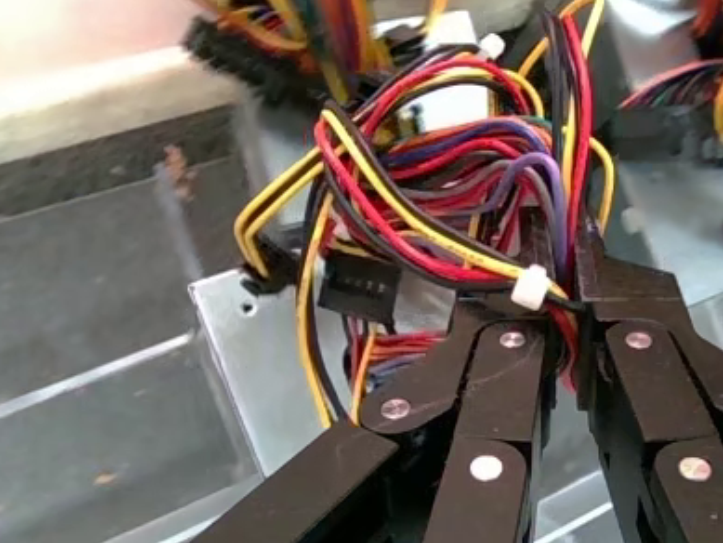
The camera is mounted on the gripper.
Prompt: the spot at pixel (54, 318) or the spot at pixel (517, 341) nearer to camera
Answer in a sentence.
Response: The spot at pixel (517, 341) sits closer.

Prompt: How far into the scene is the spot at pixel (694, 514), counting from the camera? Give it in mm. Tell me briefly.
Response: Looks like 79 millimetres.

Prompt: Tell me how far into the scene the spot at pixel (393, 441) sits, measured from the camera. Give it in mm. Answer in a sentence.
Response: The spot at pixel (393, 441) sits about 101 millimetres away.

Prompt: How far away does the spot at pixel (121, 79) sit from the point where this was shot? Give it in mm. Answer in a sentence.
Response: The camera is 341 millimetres from the spot at pixel (121, 79).

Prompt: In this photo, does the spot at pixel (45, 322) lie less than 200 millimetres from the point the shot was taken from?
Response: No

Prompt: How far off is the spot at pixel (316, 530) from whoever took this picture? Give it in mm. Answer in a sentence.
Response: The camera is 88 millimetres from the spot at pixel (316, 530).

